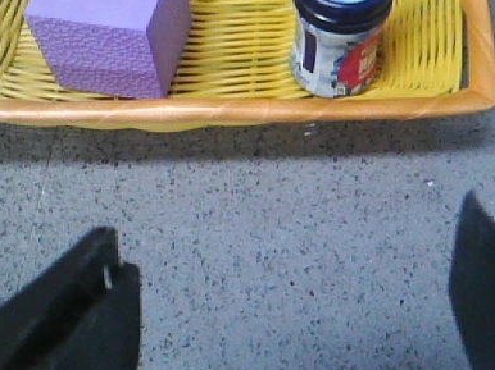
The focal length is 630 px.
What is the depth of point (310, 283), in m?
0.299
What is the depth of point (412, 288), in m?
0.298
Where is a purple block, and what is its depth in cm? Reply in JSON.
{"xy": [109, 10], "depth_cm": 29.7}
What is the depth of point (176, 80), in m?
0.350
